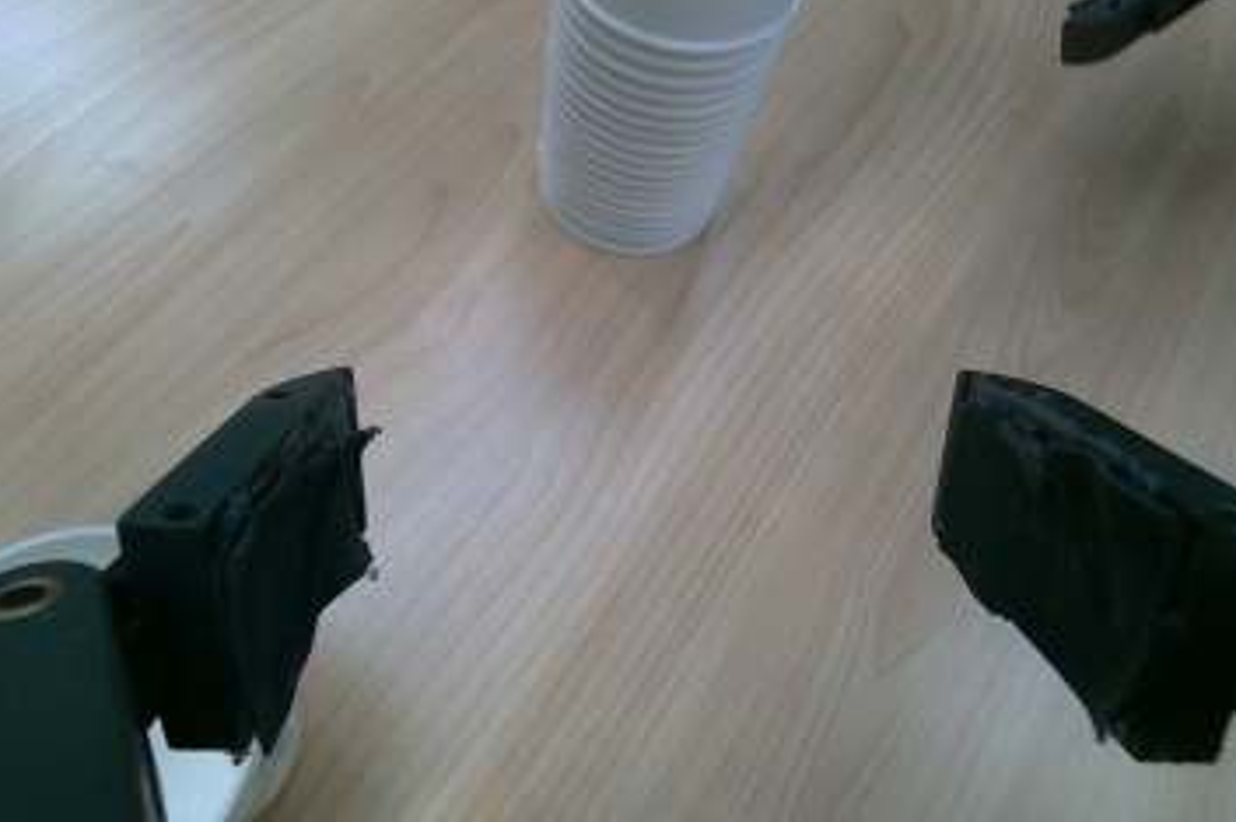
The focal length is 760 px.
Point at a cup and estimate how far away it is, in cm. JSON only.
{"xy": [663, 47], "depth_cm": 20.6}
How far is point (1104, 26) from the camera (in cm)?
20.9
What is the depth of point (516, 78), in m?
0.32
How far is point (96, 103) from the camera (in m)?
0.30
